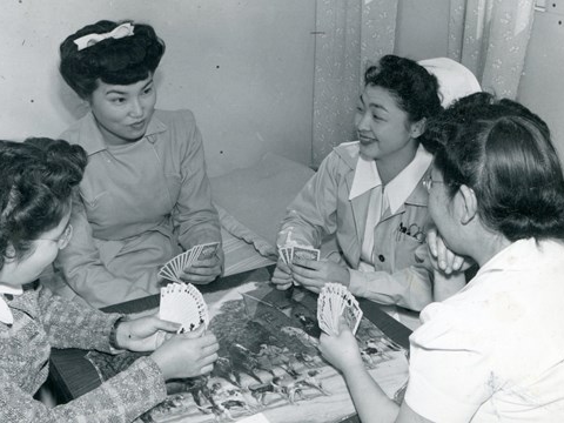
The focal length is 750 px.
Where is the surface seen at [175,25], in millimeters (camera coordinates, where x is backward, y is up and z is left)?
(-3913, 974, 556)

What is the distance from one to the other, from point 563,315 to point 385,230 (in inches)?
50.4

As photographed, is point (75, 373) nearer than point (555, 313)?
No

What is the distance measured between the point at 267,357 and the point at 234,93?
2505mm

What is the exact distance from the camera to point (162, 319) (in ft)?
6.96

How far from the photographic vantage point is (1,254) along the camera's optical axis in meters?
1.73

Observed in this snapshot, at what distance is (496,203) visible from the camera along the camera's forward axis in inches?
65.2

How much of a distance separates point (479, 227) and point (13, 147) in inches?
43.6

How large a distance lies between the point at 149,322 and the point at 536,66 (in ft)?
7.14

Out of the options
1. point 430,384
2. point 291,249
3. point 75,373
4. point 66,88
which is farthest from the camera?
point 66,88

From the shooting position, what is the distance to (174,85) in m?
4.02

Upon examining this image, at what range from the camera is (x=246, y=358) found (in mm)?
2014

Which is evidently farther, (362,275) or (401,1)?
(401,1)

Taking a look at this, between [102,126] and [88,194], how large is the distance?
0.28m

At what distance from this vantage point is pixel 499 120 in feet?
5.58

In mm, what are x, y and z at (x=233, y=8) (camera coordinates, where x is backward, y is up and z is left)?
(-4076, 1101, 265)

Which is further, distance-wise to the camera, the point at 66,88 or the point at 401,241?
the point at 66,88

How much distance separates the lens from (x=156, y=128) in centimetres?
308

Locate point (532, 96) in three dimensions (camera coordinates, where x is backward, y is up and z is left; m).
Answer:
(-3.39, 0.51, -1.12)

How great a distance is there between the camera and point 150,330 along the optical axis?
6.81 feet

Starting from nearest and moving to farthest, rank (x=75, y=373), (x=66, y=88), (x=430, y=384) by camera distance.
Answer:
(x=430, y=384), (x=75, y=373), (x=66, y=88)

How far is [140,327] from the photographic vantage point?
207 cm

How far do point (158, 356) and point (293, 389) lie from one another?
35cm
